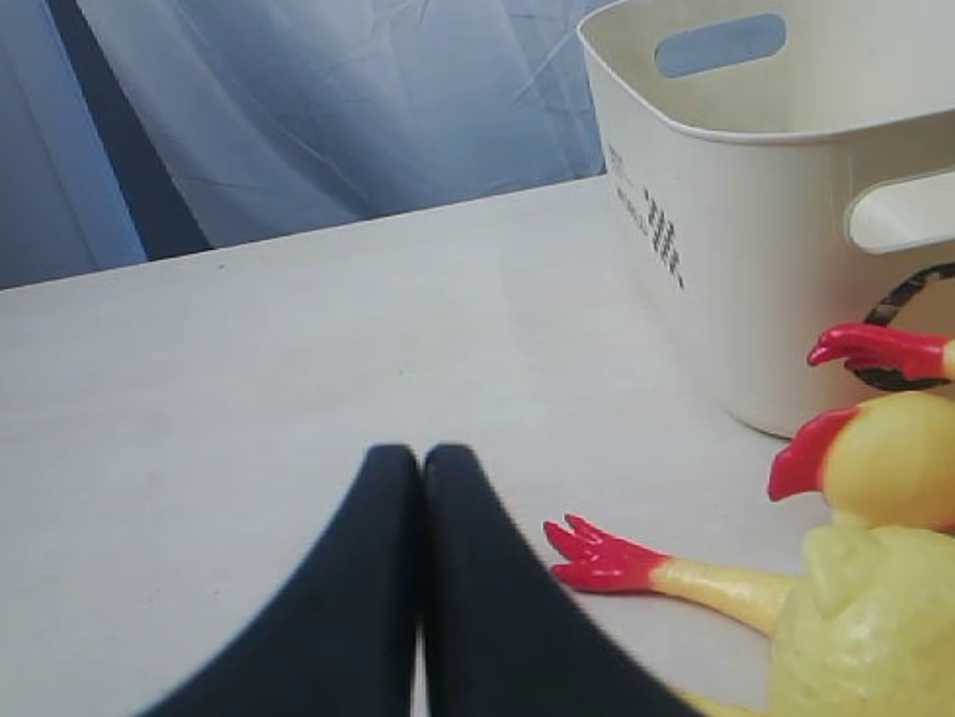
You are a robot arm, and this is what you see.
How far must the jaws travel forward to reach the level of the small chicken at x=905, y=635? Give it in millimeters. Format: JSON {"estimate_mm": 89}
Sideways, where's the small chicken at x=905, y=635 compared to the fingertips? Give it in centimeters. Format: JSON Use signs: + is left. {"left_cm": -11.9}
